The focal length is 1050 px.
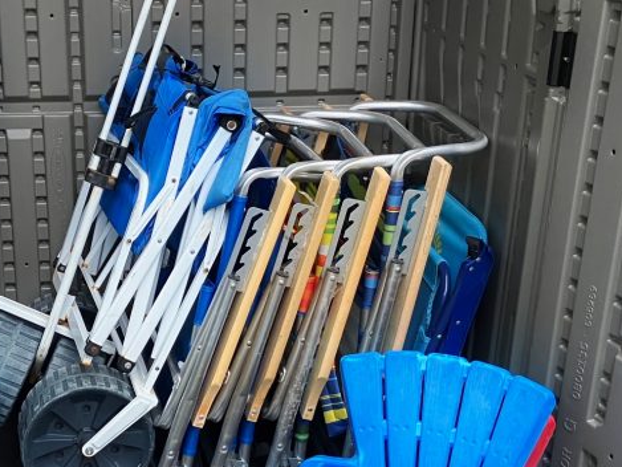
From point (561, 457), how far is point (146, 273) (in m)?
1.15

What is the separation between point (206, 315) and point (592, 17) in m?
1.17

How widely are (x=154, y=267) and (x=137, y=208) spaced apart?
165 mm

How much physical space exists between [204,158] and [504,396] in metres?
0.95

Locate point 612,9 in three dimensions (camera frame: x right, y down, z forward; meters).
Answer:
(0.63, -0.47, 2.37)

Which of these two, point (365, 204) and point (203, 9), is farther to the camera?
point (203, 9)

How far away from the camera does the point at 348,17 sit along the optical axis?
3.42m

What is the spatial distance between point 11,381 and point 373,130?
1.46 m

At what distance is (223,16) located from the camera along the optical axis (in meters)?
3.34

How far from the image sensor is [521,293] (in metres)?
2.69

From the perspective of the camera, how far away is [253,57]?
11.1 ft

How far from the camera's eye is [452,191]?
3250 millimetres

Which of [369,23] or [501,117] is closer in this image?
[501,117]

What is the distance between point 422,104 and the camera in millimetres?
3128

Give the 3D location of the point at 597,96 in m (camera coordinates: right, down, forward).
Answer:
(0.62, -0.30, 2.42)

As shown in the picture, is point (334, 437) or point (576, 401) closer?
point (576, 401)

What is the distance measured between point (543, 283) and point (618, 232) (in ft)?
0.93

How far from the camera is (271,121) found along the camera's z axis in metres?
2.86

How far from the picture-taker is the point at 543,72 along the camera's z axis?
260 centimetres

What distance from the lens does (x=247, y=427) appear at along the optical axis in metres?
2.86

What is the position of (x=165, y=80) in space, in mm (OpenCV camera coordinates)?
(-414, -434, 2972)
